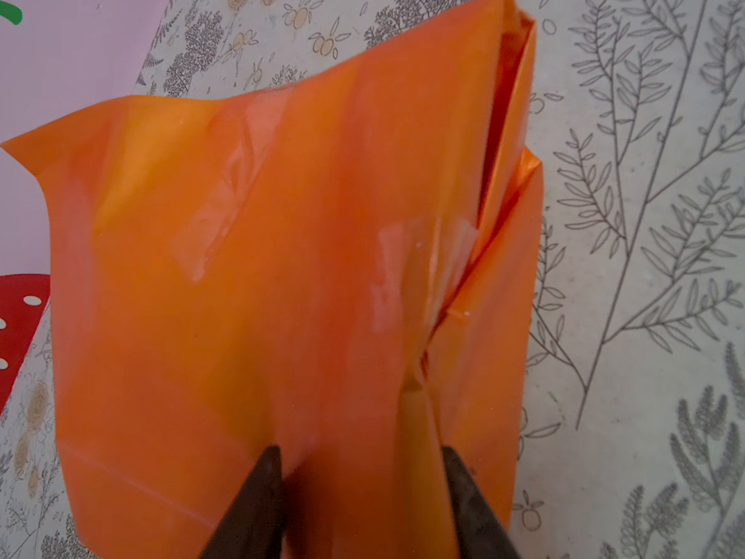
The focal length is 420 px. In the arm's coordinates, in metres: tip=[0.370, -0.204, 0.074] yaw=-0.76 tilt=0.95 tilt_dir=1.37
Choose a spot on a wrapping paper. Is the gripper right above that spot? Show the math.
Wrapping paper: at (287, 259)
Spot straight below the gripper: (365, 462)
Offset right in the picture: about -0.014 m
Offset up in the picture: about 0.044 m
Picture right, in the arm's axes = (cos(yaw), sin(yaw)) = (cos(-0.76), sin(-0.76)) = (0.725, -0.689)
Picture up, in the arm's axes = (-sin(yaw), cos(yaw)) = (0.689, 0.725)
Move = offset right * picture right + offset up * picture up = -0.014 * (0.725, -0.689) + 0.044 * (0.689, 0.725) = (0.020, 0.042) m
Target = tip + move = (0.370, -0.204) + (0.020, 0.042) = (0.390, -0.162) m
Length of the move = sqrt(0.020^2 + 0.042^2) = 0.047 m
Lined up (within 0.02 m)? 0.047 >= 0.02, so no
